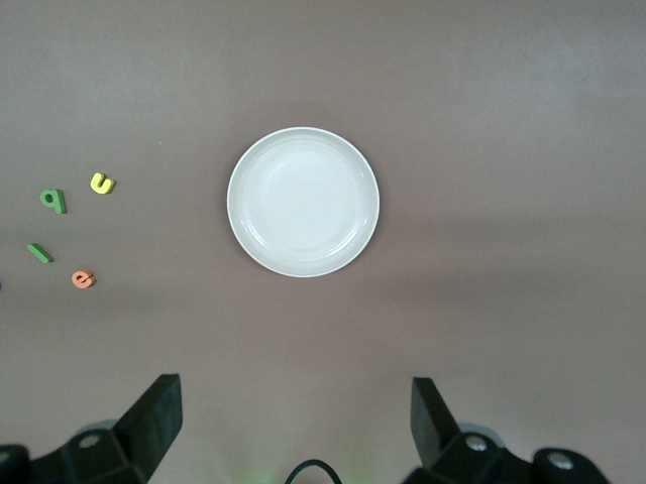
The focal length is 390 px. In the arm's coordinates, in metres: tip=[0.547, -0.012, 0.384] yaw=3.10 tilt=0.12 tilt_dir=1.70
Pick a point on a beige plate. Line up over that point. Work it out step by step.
Beige plate: pixel (303, 202)
Where the gripper would land: (309, 222)
Error right in the picture ≈ -0.007 m
Error up in the picture ≈ 0.029 m
Picture right, in the arm's axes = (cos(yaw), sin(yaw)) = (cos(3.10), sin(3.10)) = (-0.999, 0.042)
Picture up, in the arm's axes = (-sin(yaw), cos(yaw)) = (-0.042, -0.999)
Move = error right * picture right + error up * picture up = -0.007 * (-0.999, 0.042) + 0.029 * (-0.042, -0.999) = (0.006, -0.029) m
Goal = tip + move = (0.547, -0.012) + (0.006, -0.029) = (0.553, -0.041) m
Distance to move = sqrt(0.006^2 + (-0.029)^2) = 0.030 m
Lined up to begin with (within 0.02 m)? 0.030 >= 0.02, so no
